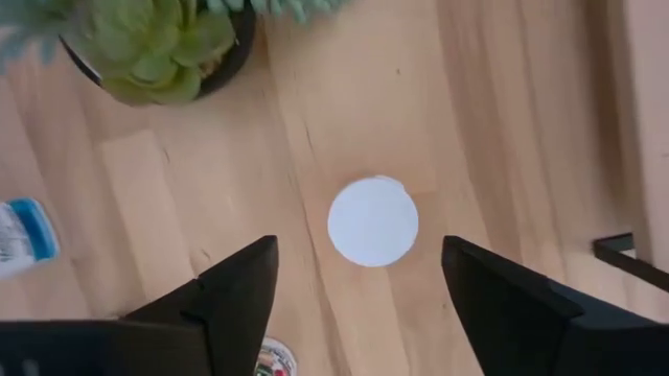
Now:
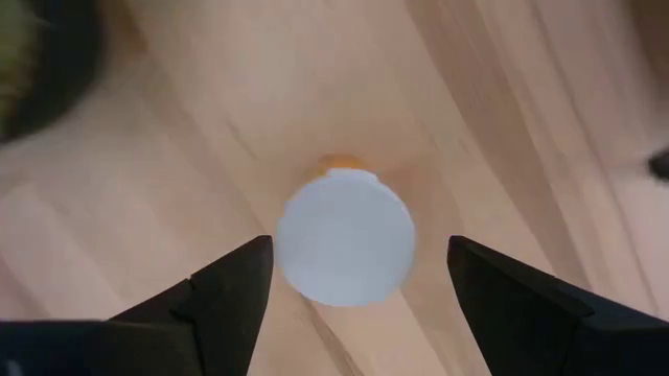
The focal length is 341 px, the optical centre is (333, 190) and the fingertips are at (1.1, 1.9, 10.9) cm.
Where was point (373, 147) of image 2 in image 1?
[400, 173]
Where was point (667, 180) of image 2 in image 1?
[602, 258]
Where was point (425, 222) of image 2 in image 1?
[424, 236]
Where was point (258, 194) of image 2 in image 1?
[311, 188]
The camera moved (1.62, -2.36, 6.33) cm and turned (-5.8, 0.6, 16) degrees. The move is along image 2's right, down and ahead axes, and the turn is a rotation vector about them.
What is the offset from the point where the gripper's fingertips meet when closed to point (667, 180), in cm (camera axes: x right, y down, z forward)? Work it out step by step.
Same point in image 1: (602, 258)
Lens distortion: small
Without the rotation = (602, 258) rotated by (5.8, -0.6, -16) degrees = (599, 148)
Shift in x = 599 − 667 = -68 px
Pixels from centre = 599 − 333 = 266 px
Depth = (focal length × move right − pixels from centre × move ahead) / shift = (341 × 1.62 − 266 × 6.33) / (-68) = (552.42 − 1683.78) / (-68) = -1131.36 / (-68) = 16.6 cm
Right of the camera ≈ 16.5 cm
Down from the camera ≈ -0.5 cm
Offset = (right, down, depth) − fingertips = (16.5, -0.5, 16.6) − (1.1, 1.9, 10.9) = (15.4, -2.4, 5.7) cm
Between the fingers? no
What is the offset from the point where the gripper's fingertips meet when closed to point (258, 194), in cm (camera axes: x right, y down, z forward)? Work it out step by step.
Same point in image 1: (311, 188)
Lens distortion: small
Without the rotation = (311, 188) rotated by (5.8, -0.6, -16) degrees = (303, 160)
Shift in x = 303 − 258 = 45 px
Pixels from centre = 303 − 333 = -30 px
Depth = (focal length × move right − pixels from centre × move ahead) / shift = (341 × 1.62 − (-30) × 6.33) / 45 = (552.42 − (-189.9)) / 45 = 742.32 / 45 = 16.5 cm
Right of the camera = (x − centre x) × depth / focal length = (258 − 333) × 16.5 / 341 = -3.6 cm
Down from the camera = (y − centre y) × depth / focal length = (194 − 190) × 16.5 / 341 = 0.2 cm
Offset = (right, down, depth) − fingertips = (-3.6, 0.2, 16.5) − (1.1, 1.9, 10.9) = (-4.7, -1.7, 5.6) cm
Between the fingers? no
